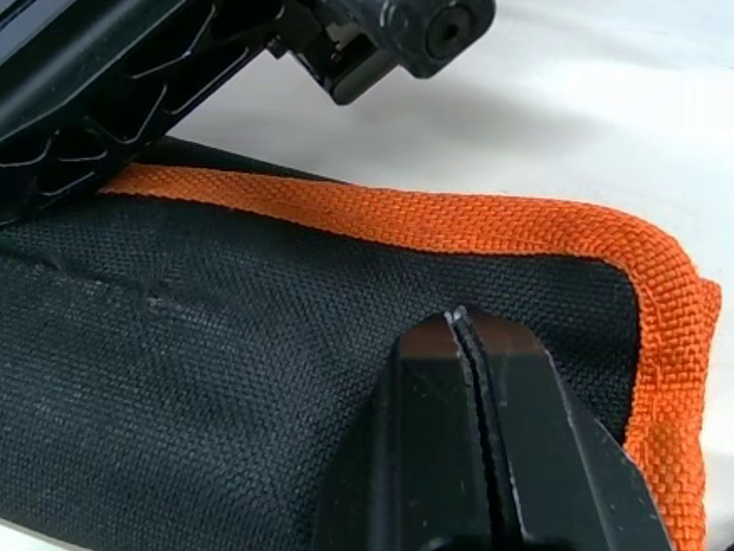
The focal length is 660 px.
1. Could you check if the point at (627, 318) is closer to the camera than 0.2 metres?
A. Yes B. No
A. Yes
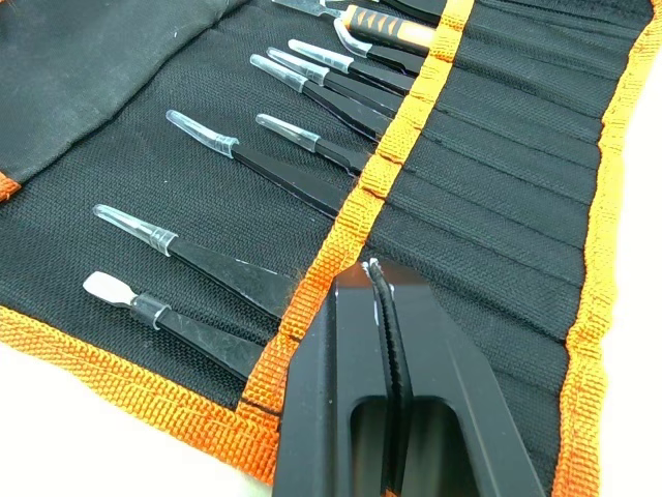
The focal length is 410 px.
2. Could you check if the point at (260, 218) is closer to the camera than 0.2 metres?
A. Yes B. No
A. Yes
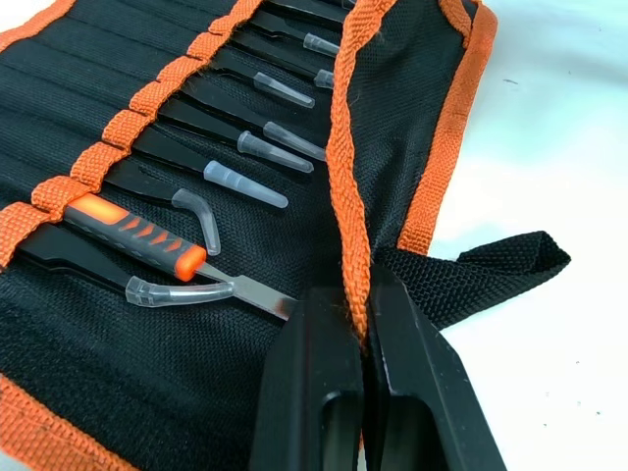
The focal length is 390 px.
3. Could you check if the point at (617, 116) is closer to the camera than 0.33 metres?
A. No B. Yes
B. Yes
